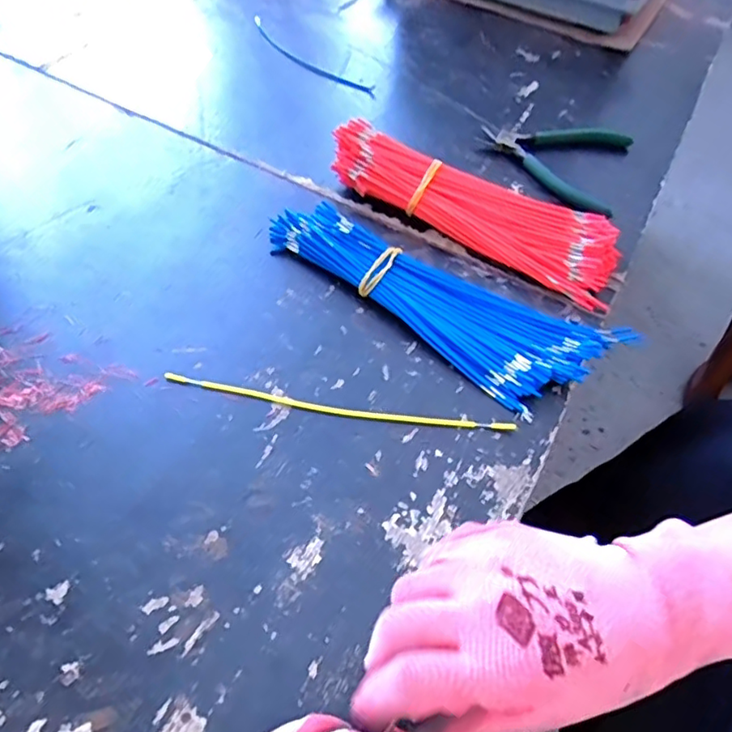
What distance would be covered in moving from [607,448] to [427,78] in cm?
68.9

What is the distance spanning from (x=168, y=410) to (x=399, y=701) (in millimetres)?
232

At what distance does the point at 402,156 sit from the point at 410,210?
0.157 ft

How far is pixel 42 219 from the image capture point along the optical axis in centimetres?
47.4

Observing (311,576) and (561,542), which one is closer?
(561,542)

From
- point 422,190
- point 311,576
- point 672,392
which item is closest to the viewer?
point 311,576

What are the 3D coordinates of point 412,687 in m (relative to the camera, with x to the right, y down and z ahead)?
(0.017, 0.119, 0.221)

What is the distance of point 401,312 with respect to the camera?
43.0 cm

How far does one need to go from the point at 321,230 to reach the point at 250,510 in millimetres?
223

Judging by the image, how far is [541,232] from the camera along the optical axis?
47.3 centimetres

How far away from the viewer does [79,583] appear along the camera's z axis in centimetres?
31.5

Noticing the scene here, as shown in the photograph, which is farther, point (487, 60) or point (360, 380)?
point (487, 60)

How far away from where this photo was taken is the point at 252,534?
1.107ft

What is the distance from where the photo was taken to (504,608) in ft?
0.732

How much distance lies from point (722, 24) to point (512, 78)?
0.349 meters

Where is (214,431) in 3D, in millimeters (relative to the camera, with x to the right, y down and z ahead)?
(-95, 41, 375)

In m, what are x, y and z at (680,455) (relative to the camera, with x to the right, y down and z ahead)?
(0.258, 0.073, 0.490)

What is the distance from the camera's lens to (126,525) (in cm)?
33.4

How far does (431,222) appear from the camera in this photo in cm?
48.8

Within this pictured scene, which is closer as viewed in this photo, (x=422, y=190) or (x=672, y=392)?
(x=422, y=190)

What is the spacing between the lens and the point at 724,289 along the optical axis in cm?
127.0

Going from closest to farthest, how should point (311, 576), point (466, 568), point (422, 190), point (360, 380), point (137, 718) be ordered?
point (466, 568), point (137, 718), point (311, 576), point (360, 380), point (422, 190)

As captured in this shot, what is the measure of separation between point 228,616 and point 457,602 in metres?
0.136
